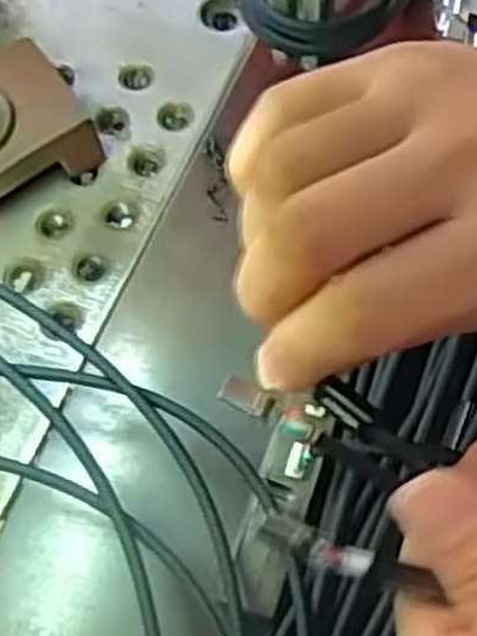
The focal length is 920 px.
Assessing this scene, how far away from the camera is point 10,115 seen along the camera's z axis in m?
0.34

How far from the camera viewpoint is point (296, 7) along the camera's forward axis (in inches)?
14.01

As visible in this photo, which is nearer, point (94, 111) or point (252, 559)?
point (252, 559)

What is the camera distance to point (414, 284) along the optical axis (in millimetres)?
201

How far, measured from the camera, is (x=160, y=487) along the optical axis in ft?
1.04

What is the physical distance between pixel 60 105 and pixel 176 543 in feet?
0.53

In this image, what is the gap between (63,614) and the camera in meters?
0.29

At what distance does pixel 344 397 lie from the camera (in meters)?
0.22

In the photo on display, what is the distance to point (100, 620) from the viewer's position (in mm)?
294

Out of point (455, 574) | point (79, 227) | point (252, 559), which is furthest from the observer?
point (79, 227)

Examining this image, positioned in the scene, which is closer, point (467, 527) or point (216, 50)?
point (467, 527)

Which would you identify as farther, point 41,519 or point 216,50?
point 216,50

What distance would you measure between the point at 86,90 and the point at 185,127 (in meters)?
0.05

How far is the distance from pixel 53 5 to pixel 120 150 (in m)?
0.08

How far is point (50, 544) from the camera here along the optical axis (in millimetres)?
305

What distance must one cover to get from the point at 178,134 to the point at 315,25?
6.8 cm

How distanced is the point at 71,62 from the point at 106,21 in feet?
0.08

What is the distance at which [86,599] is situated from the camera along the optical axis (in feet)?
0.97

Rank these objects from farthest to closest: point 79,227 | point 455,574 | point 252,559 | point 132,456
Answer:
point 79,227, point 132,456, point 252,559, point 455,574

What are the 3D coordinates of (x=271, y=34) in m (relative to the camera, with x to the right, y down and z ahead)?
(0.013, -0.110, 0.363)

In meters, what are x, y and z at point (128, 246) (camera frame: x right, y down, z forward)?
(-0.041, -0.027, 0.353)

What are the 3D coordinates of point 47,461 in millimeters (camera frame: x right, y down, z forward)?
(-65, 50, 320)

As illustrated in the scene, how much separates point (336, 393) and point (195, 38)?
0.717 feet
